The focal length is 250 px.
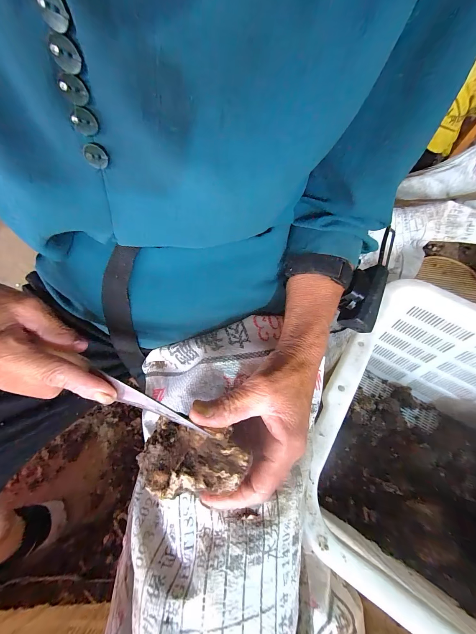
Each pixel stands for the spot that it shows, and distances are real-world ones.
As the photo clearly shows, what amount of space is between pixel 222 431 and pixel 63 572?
1.905 ft

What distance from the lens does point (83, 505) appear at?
1.742ft

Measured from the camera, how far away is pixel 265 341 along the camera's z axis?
0.275 meters

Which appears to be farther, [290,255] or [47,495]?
[47,495]

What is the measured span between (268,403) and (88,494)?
1.914 ft

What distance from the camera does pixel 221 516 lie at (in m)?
0.199

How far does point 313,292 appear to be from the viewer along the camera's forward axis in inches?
9.64

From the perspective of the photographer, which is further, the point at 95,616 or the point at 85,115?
the point at 95,616

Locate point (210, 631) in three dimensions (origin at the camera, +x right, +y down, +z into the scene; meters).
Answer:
(-0.018, 0.208, 0.169)

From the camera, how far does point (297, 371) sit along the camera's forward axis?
20.3 centimetres

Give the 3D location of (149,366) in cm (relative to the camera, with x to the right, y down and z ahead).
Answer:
(-11.1, 6.3, 32.2)

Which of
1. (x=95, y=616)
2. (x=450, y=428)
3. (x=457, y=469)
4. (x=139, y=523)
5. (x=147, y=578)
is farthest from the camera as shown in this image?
(x=450, y=428)

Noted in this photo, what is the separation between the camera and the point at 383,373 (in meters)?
0.640

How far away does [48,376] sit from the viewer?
0.598 ft

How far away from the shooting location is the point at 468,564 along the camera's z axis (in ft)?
1.365

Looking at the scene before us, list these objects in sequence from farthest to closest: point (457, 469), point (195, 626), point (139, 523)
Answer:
point (457, 469)
point (139, 523)
point (195, 626)

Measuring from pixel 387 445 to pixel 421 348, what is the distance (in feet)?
0.745

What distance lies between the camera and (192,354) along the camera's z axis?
269mm

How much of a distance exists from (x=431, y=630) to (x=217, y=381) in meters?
0.329

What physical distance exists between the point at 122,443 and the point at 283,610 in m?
0.506

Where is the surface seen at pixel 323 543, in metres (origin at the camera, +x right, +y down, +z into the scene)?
(0.095, 0.252, 0.282)

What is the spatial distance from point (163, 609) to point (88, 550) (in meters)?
0.465
